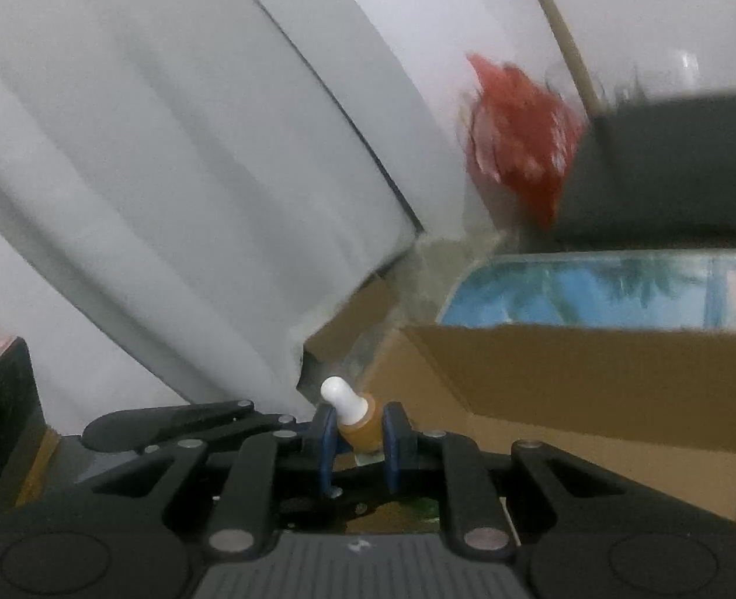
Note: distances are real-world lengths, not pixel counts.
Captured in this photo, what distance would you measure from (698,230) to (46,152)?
1050 millimetres

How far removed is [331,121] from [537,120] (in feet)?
1.844

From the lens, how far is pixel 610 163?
1.660 feet

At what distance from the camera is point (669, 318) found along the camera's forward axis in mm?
273

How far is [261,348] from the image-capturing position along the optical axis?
114.2 cm

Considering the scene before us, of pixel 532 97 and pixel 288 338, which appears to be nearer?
pixel 532 97

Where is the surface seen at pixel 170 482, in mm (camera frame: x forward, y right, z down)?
(70, -37, 34)

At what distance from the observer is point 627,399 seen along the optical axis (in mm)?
196

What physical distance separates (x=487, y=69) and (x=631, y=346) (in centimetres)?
95.3

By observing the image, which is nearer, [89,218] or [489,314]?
[489,314]

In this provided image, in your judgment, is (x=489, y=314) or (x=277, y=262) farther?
(x=277, y=262)

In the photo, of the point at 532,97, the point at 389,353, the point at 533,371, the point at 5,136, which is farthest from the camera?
the point at 532,97

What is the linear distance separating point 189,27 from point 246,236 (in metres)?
0.573

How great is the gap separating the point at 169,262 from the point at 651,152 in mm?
950

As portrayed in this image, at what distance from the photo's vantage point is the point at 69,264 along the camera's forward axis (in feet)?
2.453

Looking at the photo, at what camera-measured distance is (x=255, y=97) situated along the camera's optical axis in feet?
3.312

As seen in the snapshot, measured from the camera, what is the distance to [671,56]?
93.1cm

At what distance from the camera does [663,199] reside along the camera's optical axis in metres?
0.406

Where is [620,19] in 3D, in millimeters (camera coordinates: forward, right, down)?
(944, 761, -849)

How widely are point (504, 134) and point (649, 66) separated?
2.214ft

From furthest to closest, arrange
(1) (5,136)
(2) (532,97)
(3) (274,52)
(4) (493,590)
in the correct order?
(3) (274,52)
(2) (532,97)
(1) (5,136)
(4) (493,590)

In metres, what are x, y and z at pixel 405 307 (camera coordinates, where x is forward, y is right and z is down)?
(1.228, 0.104, 0.022)

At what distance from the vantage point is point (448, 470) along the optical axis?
0.082 metres
